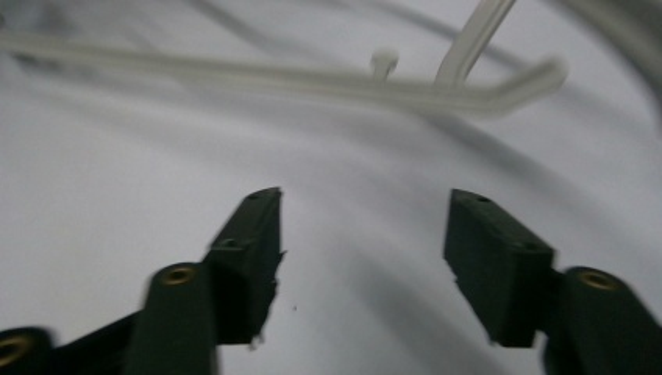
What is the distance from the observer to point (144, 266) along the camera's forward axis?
15.9 cm

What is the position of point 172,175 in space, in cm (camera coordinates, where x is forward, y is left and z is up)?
(18.0, 8.4, 0.6)

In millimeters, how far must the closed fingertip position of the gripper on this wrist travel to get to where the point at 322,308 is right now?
53

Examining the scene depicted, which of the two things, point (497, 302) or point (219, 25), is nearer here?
point (497, 302)

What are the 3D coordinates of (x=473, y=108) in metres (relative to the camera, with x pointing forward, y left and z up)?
(0.173, -0.073, 0.040)

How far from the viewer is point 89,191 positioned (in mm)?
183

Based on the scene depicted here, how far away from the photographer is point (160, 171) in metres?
0.18

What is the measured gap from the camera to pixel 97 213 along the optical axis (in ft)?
0.58

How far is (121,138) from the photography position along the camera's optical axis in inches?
7.77

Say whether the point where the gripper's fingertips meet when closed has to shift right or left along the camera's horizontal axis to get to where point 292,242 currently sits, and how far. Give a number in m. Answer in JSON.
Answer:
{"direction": "left", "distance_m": 0.026}

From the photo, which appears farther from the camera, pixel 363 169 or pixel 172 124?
pixel 172 124

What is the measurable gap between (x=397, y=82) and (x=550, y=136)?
8.1cm

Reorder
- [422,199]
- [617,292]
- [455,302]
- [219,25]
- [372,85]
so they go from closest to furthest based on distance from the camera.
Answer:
1. [617,292]
2. [455,302]
3. [422,199]
4. [372,85]
5. [219,25]

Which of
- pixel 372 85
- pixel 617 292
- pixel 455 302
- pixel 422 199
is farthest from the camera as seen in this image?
pixel 372 85

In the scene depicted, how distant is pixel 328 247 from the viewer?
0.15 metres

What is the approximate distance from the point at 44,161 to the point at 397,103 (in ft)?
0.68

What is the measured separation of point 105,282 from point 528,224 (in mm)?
193

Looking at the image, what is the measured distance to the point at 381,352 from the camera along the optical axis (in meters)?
0.13

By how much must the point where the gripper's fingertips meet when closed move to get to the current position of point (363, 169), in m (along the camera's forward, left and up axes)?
(0.054, -0.007, 0.015)

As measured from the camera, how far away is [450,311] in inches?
5.21

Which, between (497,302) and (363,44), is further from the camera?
(363,44)

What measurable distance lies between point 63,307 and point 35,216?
5.8 centimetres

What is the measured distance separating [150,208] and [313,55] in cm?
12.6

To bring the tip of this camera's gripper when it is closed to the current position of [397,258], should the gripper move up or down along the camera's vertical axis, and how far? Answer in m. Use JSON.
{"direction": "down", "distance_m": 0.024}

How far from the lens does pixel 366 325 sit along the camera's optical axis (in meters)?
0.13

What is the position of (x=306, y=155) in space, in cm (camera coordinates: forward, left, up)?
(17.5, 1.2, 1.6)
